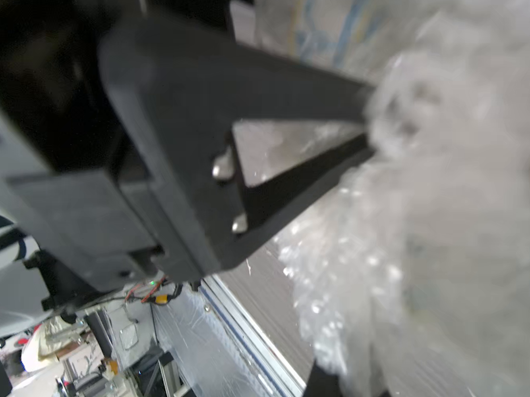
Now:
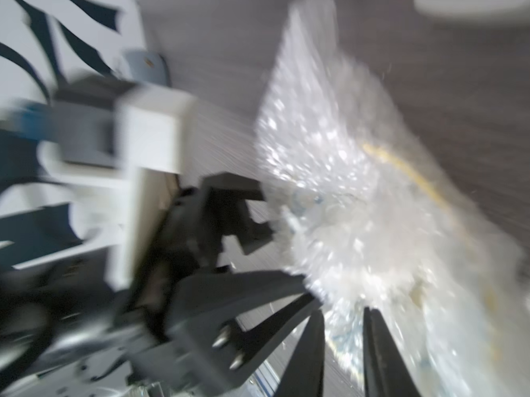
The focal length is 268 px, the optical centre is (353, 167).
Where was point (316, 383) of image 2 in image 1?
on the gripper
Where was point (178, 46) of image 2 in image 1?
out of view
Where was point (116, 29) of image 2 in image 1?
out of view
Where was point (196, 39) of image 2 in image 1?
out of view
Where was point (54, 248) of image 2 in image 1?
out of view
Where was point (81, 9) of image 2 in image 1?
out of view
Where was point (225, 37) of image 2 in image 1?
out of view
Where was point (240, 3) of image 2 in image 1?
out of view
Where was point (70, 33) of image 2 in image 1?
out of view
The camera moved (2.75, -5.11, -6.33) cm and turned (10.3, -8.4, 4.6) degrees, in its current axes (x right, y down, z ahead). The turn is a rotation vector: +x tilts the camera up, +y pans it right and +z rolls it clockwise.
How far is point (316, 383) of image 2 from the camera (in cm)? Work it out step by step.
Match in image 1: it moves with the camera, so can't triangulate
Depth: about 6.8 cm
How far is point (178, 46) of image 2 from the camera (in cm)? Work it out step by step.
Match in image 1: out of view, so can't triangulate
Depth: about 40.3 cm
